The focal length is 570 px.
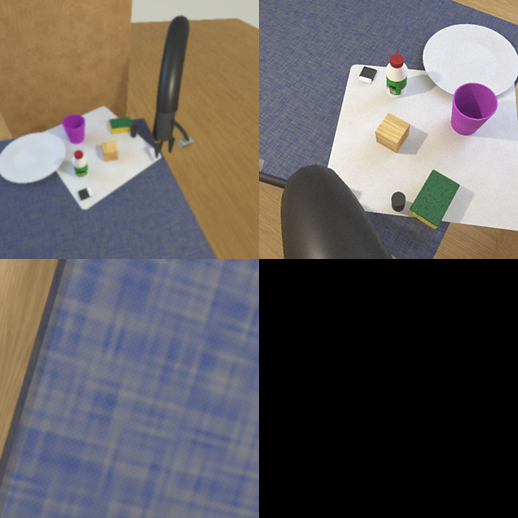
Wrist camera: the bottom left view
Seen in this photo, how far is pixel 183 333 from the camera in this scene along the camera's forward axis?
6.03 inches

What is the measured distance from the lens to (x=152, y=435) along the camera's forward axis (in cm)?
15.5

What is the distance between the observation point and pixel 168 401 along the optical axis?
155 millimetres

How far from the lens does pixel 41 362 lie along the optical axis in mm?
147

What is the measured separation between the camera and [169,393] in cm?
15.5

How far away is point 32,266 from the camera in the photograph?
1.022 metres

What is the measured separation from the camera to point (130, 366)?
151mm
